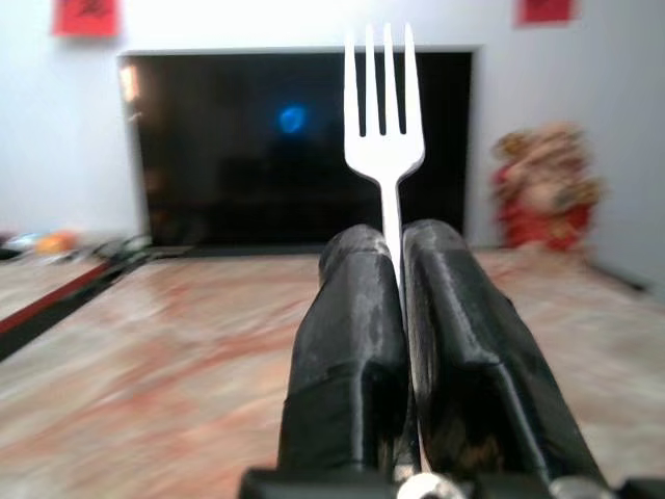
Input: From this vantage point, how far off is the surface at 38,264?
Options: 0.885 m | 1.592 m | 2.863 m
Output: 0.885 m
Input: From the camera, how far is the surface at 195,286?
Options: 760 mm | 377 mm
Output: 760 mm
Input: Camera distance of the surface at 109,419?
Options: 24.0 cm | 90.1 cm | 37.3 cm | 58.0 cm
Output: 37.3 cm
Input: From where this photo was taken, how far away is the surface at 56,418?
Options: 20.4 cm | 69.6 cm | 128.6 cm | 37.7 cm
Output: 37.7 cm
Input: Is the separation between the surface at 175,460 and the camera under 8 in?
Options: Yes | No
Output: No
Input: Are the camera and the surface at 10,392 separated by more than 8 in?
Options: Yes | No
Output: Yes
